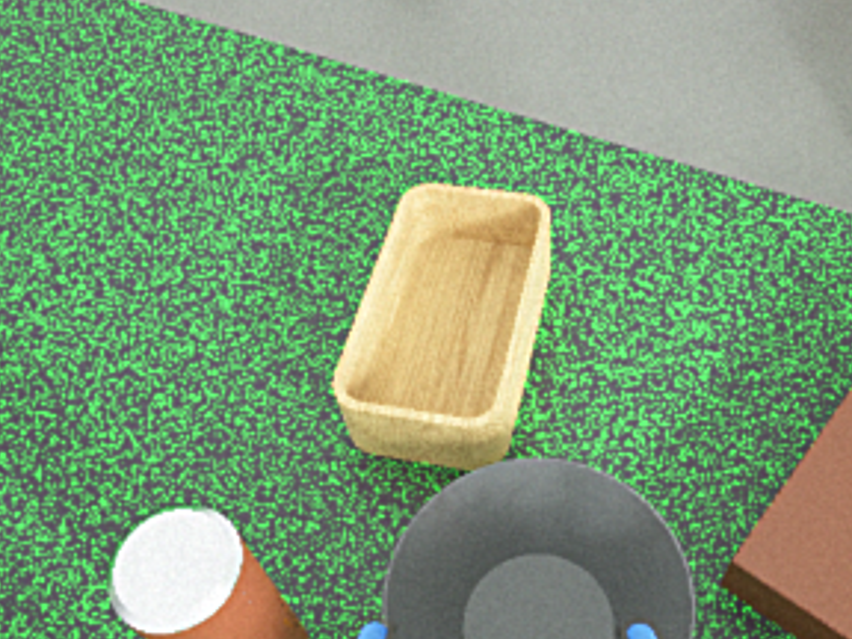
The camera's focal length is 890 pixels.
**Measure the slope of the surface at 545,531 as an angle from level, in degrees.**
52

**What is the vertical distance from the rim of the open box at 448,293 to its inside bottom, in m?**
0.045

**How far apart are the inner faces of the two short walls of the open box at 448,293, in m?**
0.165

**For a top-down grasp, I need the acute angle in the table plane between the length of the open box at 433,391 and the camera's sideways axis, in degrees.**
75

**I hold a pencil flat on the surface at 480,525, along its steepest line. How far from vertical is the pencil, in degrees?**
38

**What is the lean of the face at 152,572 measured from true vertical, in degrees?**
90

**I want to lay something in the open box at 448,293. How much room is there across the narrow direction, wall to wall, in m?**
0.087

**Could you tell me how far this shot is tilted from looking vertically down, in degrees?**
38

